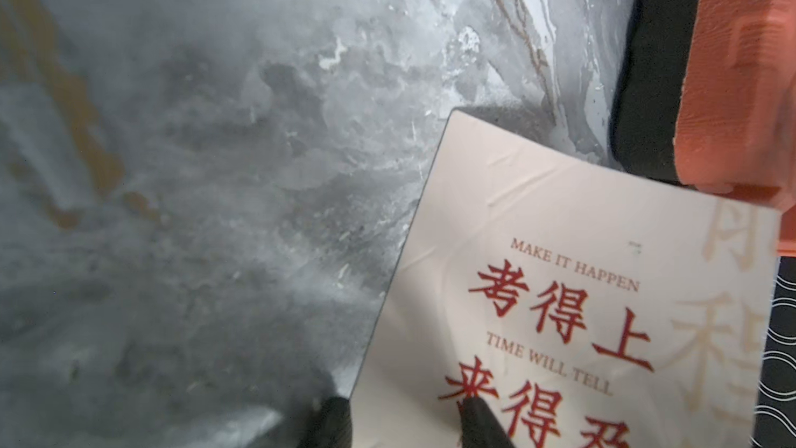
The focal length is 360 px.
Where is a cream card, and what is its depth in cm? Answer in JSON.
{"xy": [578, 295], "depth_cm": 10.2}
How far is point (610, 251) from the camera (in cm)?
10.4
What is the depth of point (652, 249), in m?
0.104
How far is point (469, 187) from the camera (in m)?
0.108
